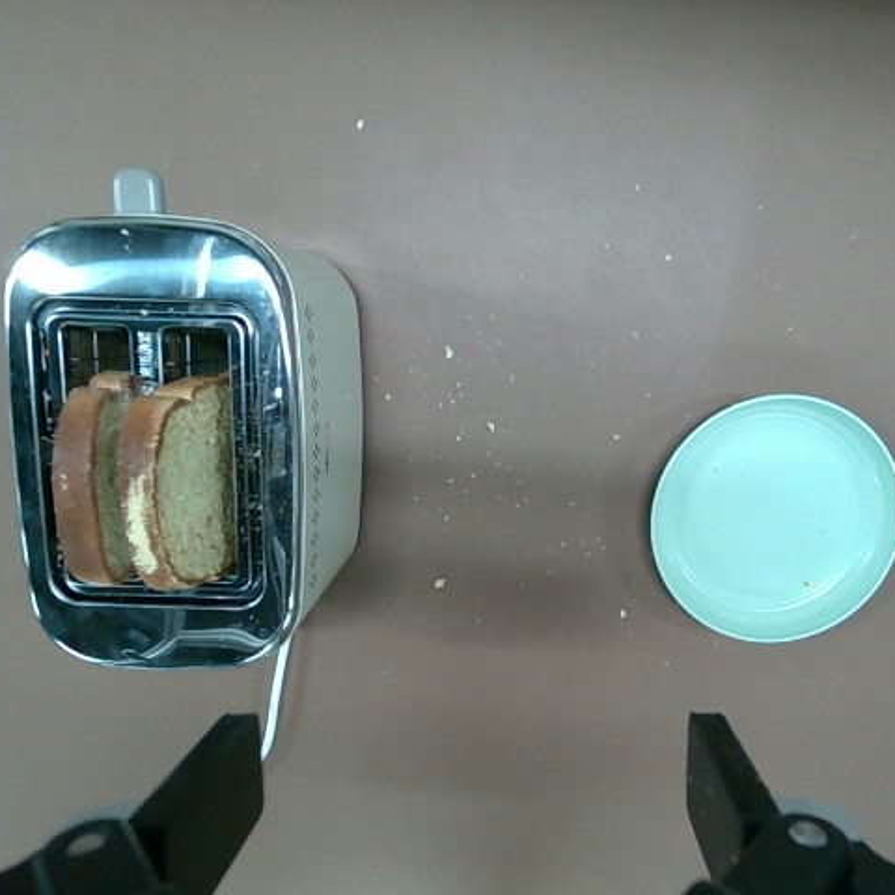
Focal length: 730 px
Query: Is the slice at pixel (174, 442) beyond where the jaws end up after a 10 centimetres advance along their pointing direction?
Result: Yes
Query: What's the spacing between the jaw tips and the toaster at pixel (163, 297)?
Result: 30.4 centimetres
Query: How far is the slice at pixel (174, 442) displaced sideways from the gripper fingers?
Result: Left: 15.7 centimetres
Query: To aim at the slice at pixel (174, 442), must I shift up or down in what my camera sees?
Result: Up
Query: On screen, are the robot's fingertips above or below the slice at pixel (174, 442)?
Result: Below
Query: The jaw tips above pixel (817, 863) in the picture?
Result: Yes
